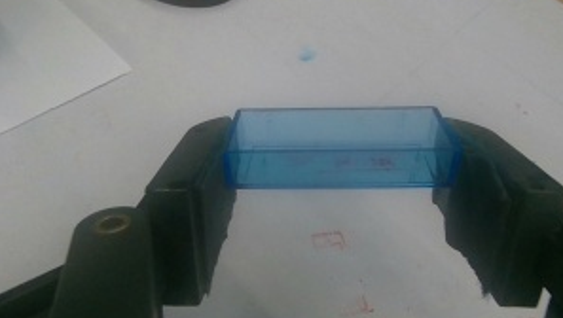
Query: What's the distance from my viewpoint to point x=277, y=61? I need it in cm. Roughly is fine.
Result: around 21 cm
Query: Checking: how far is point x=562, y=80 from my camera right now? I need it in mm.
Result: around 274 mm
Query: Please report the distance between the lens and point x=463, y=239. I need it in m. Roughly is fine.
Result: around 0.09 m
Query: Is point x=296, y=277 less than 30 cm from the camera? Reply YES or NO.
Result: YES
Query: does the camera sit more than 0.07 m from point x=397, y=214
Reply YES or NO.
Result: YES
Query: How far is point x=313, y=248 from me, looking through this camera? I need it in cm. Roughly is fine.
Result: around 16 cm
